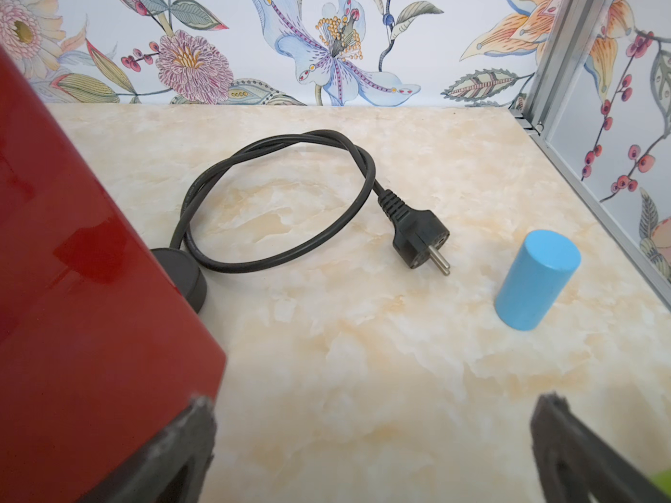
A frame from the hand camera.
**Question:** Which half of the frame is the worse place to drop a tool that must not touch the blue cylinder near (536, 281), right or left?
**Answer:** Right

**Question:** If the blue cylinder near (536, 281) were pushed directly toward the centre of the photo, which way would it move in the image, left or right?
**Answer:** Left

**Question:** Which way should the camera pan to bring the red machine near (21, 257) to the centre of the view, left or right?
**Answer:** Left

